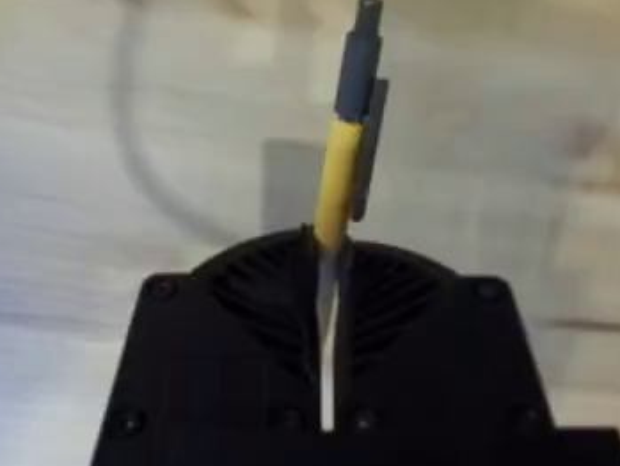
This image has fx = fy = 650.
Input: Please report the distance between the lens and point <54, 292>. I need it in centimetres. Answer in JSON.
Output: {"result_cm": 27.5}
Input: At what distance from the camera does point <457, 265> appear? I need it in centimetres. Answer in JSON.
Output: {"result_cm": 27.0}
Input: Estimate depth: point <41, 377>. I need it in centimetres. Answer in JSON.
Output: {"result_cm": 29.2}
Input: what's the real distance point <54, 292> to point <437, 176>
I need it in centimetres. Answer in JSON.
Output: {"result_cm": 16.5}
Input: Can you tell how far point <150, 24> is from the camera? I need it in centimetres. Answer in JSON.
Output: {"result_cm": 22.8}
